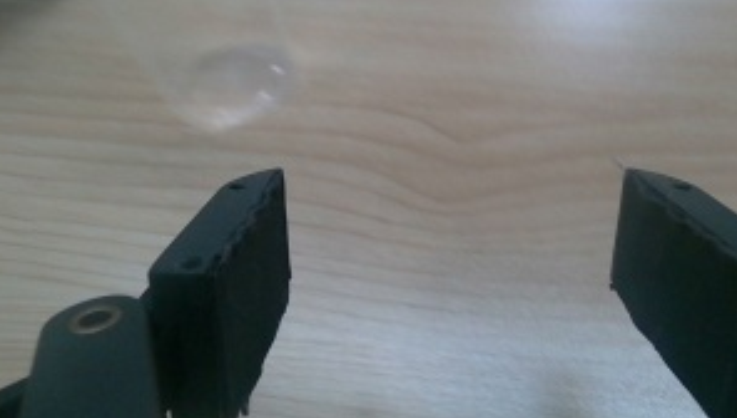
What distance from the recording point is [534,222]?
15.8cm

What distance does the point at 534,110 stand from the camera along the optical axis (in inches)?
7.16

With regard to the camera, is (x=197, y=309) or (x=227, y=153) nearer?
(x=197, y=309)

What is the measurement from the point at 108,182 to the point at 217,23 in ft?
0.29

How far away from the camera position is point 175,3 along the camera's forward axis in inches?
9.80

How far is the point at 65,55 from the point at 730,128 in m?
0.26

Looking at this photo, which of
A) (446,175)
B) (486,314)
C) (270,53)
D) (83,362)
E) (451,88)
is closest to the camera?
(83,362)

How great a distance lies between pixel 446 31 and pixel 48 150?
156 millimetres

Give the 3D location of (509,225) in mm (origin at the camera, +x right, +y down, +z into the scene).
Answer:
(42, 5, 159)

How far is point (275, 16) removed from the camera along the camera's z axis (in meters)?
0.23

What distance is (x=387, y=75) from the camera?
201 millimetres

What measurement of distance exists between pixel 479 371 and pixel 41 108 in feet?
0.64

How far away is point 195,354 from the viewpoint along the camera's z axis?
7.1 centimetres

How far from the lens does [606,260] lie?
149 millimetres

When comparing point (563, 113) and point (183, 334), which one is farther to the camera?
point (563, 113)

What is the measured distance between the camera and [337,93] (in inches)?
7.86

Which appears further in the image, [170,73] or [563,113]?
[170,73]

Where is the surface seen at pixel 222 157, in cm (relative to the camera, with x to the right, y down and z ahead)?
(-5.0, -1.8, 19.0)

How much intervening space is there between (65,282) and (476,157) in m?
0.13

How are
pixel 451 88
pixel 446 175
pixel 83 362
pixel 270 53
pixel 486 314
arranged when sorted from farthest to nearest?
pixel 270 53 > pixel 451 88 > pixel 446 175 > pixel 486 314 > pixel 83 362

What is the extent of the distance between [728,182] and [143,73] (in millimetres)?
216

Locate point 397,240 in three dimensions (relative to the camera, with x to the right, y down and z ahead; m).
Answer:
(0.009, 0.009, 0.162)

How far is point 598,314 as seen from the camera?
0.462 feet
